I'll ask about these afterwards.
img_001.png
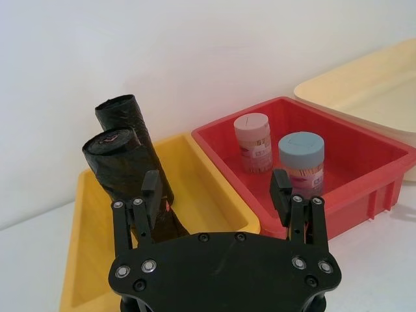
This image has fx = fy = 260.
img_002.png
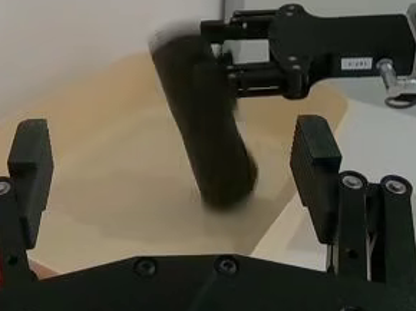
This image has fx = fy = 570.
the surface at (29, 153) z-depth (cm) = 16.3
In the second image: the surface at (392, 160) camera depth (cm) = 68.8
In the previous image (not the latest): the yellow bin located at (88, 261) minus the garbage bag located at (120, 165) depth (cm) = 5.1
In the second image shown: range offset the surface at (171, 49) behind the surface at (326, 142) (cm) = 24.4
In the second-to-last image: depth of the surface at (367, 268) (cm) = 26.0
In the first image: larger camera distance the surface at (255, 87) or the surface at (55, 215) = surface at (255, 87)
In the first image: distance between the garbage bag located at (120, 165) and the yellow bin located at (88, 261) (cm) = 12.8
